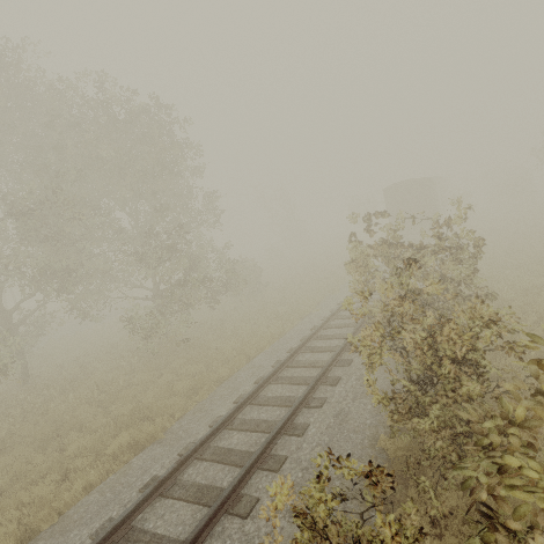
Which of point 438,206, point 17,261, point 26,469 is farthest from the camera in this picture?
point 438,206

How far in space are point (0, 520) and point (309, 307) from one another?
13604 mm

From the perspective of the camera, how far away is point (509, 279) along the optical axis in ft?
50.9

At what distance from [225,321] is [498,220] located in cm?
2549

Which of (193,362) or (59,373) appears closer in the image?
(193,362)

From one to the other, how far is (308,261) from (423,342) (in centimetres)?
3043

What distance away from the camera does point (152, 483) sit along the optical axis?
7258mm

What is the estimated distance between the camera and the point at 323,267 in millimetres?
30636

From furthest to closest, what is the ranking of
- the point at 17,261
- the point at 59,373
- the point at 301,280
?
the point at 301,280
the point at 59,373
the point at 17,261

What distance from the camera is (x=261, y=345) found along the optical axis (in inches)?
552

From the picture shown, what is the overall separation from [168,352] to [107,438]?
594 centimetres

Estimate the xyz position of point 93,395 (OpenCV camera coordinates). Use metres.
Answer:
(-6.42, 4.41, 13.47)

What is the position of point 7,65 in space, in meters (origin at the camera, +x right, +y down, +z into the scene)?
(-10.58, -8.27, 14.39)

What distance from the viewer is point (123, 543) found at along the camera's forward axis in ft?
19.5

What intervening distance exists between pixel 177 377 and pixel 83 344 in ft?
38.0

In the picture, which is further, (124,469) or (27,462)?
(27,462)

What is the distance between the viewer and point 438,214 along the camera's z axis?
30.6 feet

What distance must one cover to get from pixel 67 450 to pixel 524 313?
47.3 feet

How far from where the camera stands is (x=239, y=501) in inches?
245

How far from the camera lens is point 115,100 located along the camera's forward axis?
14954mm

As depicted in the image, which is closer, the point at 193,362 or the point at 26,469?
the point at 26,469

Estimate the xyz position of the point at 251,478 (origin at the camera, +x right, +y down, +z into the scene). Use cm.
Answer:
(-36, 368, 679)

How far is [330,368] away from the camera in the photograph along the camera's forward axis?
1028 cm
